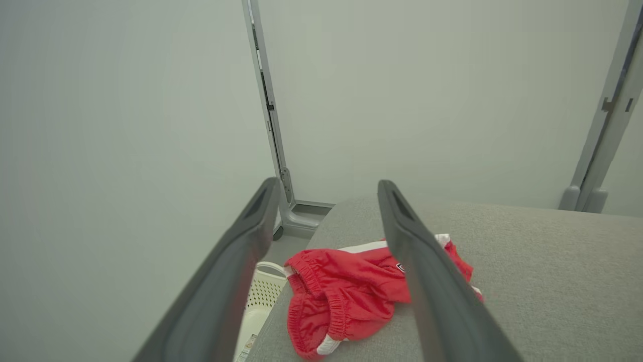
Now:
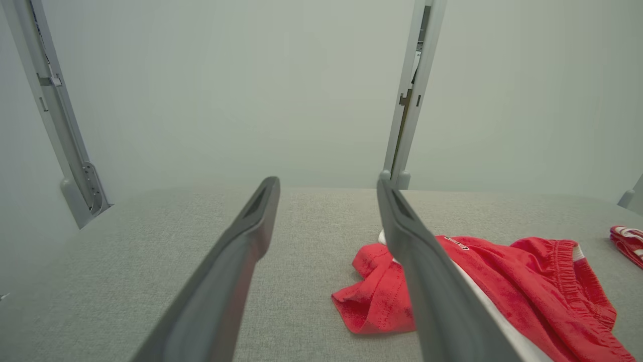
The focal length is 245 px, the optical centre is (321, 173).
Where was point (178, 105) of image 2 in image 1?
[356, 122]
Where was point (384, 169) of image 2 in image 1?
[571, 184]
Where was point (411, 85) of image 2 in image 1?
[618, 88]
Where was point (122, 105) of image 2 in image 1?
[313, 123]
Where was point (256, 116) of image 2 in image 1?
[427, 128]
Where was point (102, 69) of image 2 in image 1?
[302, 96]
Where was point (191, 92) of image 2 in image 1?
[369, 110]
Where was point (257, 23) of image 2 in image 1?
[439, 42]
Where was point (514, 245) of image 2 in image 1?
out of view
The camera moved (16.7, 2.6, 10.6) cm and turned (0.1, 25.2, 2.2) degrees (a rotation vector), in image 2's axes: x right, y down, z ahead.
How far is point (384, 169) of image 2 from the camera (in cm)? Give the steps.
Match in image 1: (571, 184)
Lens distortion: too large to triangulate
Depth by eye ≈ 86.4 cm
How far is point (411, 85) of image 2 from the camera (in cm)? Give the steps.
Match in image 1: (618, 88)
Lens distortion: too large to triangulate
Depth by eye ≈ 74.5 cm
